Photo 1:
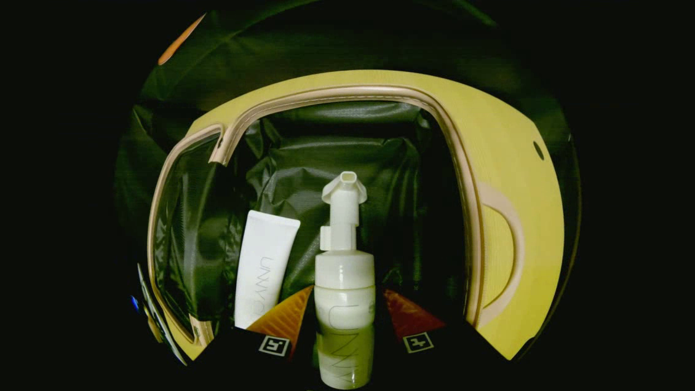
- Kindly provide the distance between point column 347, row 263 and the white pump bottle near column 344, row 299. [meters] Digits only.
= 0.023
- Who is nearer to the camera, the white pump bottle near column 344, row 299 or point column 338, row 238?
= white pump bottle near column 344, row 299
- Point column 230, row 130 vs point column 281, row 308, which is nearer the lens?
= point column 281, row 308
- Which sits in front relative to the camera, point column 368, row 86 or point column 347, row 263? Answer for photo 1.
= point column 347, row 263
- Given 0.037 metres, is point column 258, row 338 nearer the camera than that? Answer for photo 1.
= no
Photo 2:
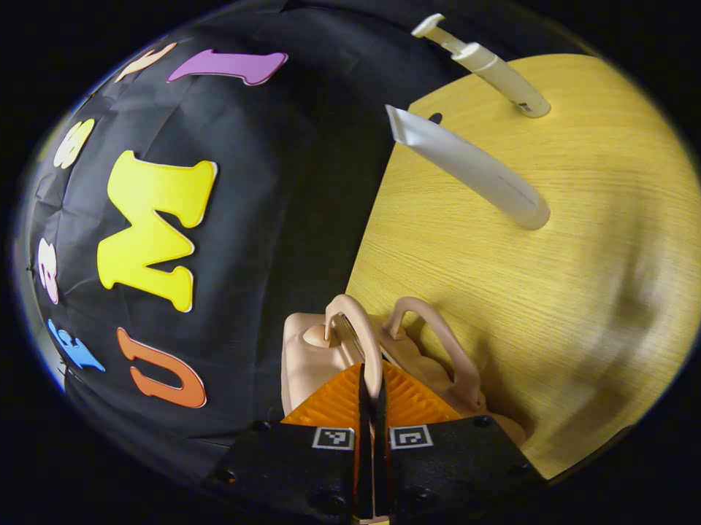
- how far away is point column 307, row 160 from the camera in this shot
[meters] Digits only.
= 0.397
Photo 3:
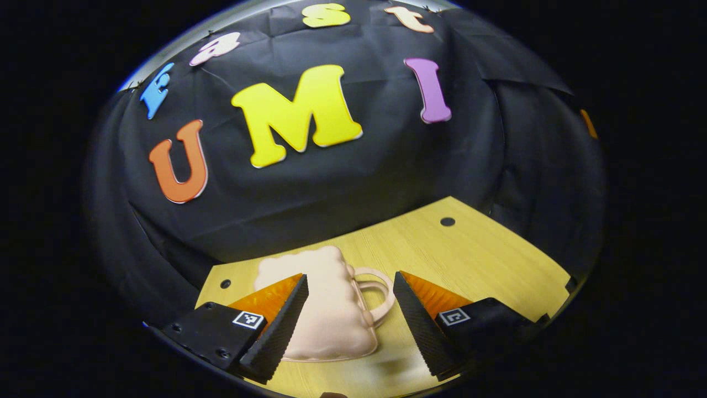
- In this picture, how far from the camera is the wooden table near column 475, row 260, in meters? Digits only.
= 0.361
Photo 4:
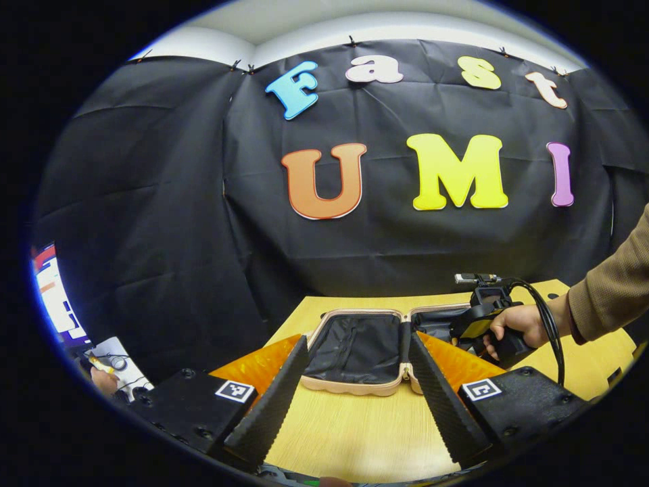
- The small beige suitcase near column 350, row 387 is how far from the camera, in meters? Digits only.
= 0.303
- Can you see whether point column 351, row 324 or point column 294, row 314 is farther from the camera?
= point column 294, row 314
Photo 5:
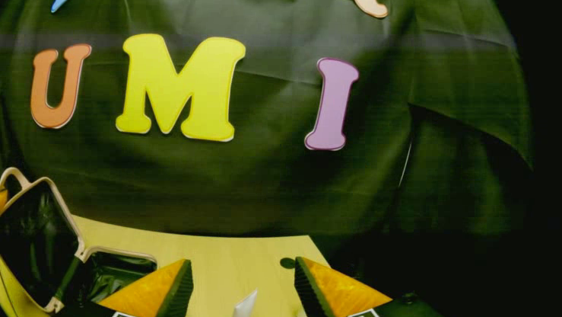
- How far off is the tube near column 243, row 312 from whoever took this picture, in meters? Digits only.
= 0.394
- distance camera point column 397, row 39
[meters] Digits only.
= 0.828
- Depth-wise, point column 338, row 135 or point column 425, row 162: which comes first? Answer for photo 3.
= point column 338, row 135
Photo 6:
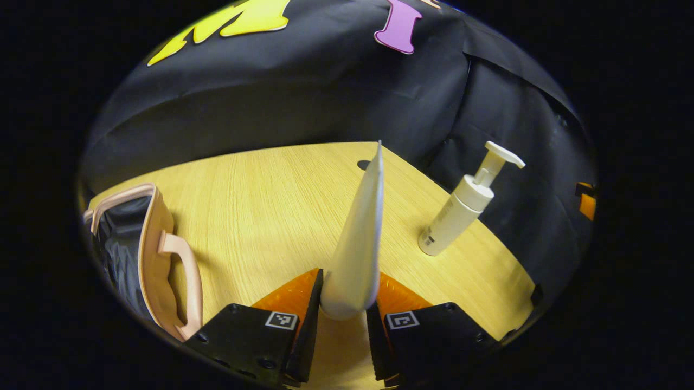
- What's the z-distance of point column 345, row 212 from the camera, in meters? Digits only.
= 0.251
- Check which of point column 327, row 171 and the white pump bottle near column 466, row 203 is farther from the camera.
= point column 327, row 171
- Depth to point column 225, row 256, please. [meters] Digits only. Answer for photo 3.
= 0.520
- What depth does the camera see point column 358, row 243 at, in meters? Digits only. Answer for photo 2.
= 0.481
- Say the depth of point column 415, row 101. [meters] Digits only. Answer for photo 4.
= 0.531
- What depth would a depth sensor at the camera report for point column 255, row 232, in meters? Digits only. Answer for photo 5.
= 0.859
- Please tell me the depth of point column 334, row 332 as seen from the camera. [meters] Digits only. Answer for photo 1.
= 0.090
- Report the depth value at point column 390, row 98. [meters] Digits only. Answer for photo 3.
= 0.420
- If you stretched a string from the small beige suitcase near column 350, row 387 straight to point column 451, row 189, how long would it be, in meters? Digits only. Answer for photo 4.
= 0.654
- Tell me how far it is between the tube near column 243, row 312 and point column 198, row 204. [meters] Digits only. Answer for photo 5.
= 0.461
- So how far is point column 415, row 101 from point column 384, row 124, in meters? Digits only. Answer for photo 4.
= 0.162
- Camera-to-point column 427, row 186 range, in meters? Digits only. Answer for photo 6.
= 0.361
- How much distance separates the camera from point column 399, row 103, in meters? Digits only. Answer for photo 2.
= 0.411
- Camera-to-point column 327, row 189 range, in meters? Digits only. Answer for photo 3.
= 0.501
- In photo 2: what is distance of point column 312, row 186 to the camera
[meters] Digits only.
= 0.417
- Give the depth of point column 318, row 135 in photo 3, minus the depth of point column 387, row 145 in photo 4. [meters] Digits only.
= -0.175
